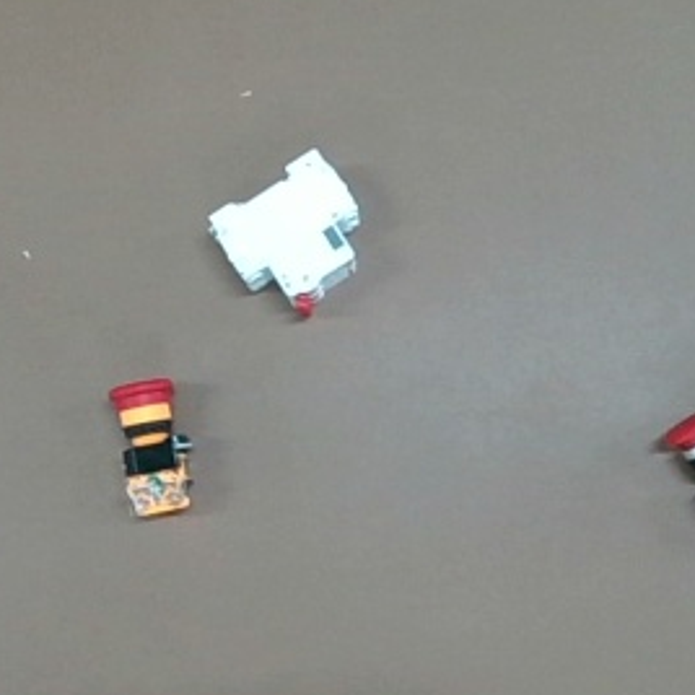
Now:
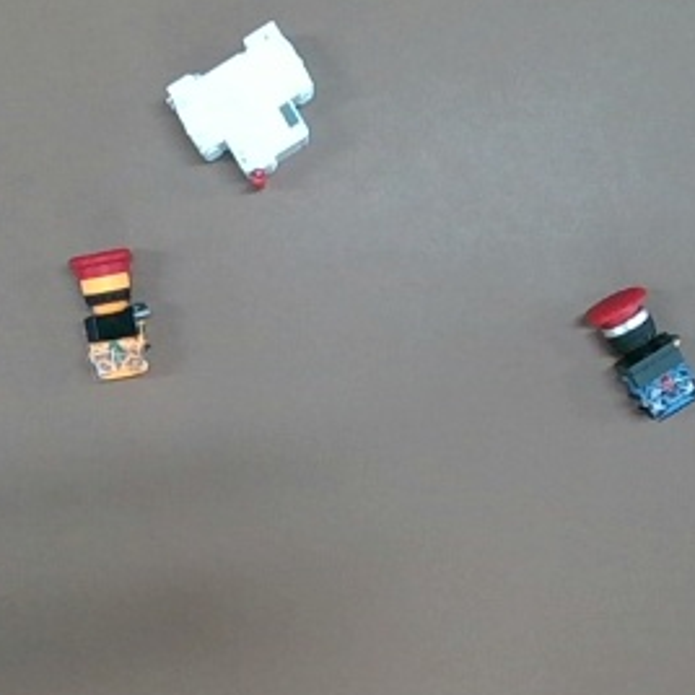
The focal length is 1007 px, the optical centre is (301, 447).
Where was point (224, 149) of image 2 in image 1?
[268, 276]
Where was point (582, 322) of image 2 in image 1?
[659, 446]
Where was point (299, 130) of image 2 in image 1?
[344, 253]
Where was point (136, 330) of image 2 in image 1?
[176, 463]
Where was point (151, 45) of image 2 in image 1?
[195, 180]
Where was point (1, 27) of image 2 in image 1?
[50, 170]
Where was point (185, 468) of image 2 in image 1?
[229, 613]
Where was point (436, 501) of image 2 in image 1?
[507, 649]
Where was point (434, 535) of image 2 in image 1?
[506, 688]
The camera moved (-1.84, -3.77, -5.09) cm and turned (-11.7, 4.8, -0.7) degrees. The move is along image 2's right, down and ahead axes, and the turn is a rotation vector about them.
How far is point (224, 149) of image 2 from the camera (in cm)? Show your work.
Same point in image 1: (268, 276)
Lens distortion: small
With the camera's turn undone = (268, 276) rotated by (11.7, -4.8, 0.7) degrees = (182, 51)
Shift in y = 51 - 149 = -98 px
Pixels from centre = 51 - 447 = -396 px
Depth = (focal length * move down - pixels from centre * move ahead) / shift = (1007 * (-3.77) - (-396) * (-5.09)) / (-98) = (-3796.39 - 2015.64) / (-98) = -5812.03 / (-98) = 59.3 cm
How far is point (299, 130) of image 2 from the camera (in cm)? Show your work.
Same point in image 1: (344, 253)
Lens distortion: small
With the camera's turn undone = (344, 253) rotated by (11.7, -4.8, 0.7) degrees = (263, 28)
Shift in y = 28 - 130 = -102 px
Pixels from centre = 28 - 447 = -419 px
Depth = (focal length * move down - pixels from centre * move ahead) / shift = (1007 * (-3.77) - (-419) * (-5.09)) / (-102) = (-3796.39 - 2132.71) / (-102) = -5929.1 / (-102) = 58.1 cm
